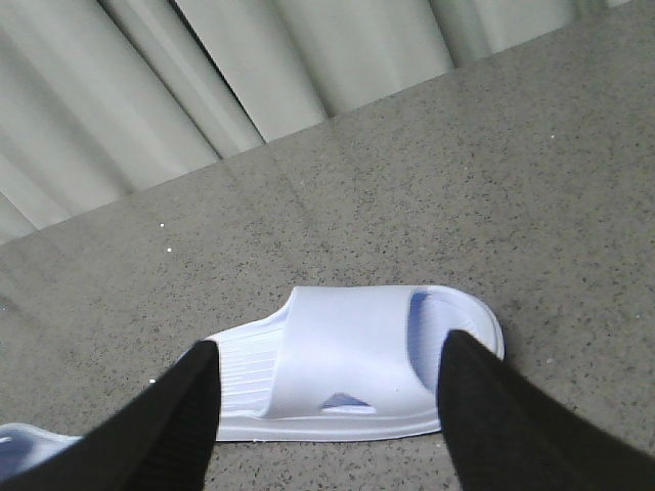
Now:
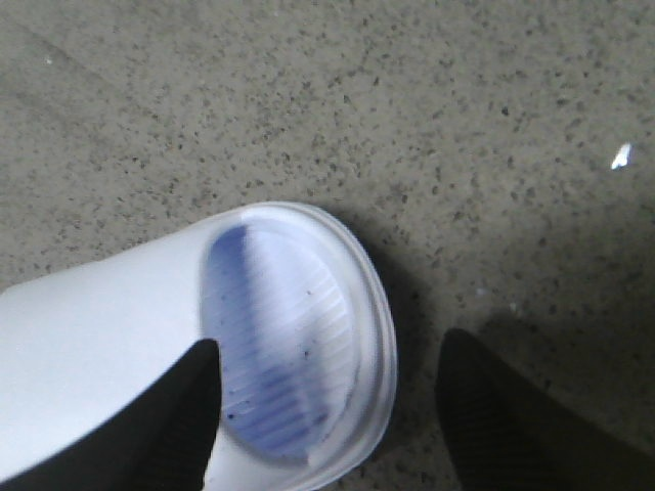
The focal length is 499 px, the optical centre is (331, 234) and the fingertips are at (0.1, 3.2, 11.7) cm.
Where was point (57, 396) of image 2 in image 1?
[331, 330]
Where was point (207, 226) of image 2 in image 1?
[409, 287]
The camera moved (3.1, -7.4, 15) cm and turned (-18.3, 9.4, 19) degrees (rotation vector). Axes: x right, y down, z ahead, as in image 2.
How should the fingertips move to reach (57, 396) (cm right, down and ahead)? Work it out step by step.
Same point in image 1: (331, 330)
Lens distortion: small
With the camera's turn undone = (331, 330) rotated by (18.3, -9.4, -19) degrees = (255, 180)
Shift in y = 180 - 396 = -216 px
Pixels from centre = 180 - 234 = -54 px
Depth = (focal length * move down - pixels from centre * move ahead) / shift = (499 * (-7.4) - (-54) * 15) / (-216) = (-3692.6 - (-810)) / (-216) = -2882.6 / (-216) = 13.3 cm
Right of the camera = (x - centre x) * depth / focal length = (57 - 331) * 13.3 / 499 = -7.3 cm
Down from the camera = (y - centre y) * depth / focal length = (396 - 234) * 13.3 / 499 = 4.3 cm
From the fingertips = (right, down, depth) - fingertips = (-7.3, 4.3, 13.3) - (0.1, 3.2, 11.7) = (-7.4, 1.1, 1.6) cm
Between the fingers? no
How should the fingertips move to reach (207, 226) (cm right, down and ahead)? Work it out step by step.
Same point in image 1: (409, 287)
Lens distortion: small
With the camera's turn undone = (409, 287) rotated by (18.3, -9.4, -19) degrees = (315, 113)
Shift in y = 113 - 226 = -113 px
Pixels from centre = 113 - 234 = -121 px
Depth = (focal length * move down - pixels from centre * move ahead) / shift = (499 * (-7.4) - (-121) * 15) / (-113) = (-3692.6 - (-1815)) / (-113) = -1877.6 / (-113) = 16.6 cm
Right of the camera = (x - centre x) * depth / focal length = (207 - 331) * 16.6 / 499 = -4.1 cm
Down from the camera = (y - centre y) * depth / focal length = (226 - 234) * 16.6 / 499 = -0.3 cm
From the fingertips = (right, down, depth) - fingertips = (-4.1, -0.3, 16.6) - (0.1, 3.2, 11.7) = (-4.2, -3.5, 4.9) cm
Between the fingers? no
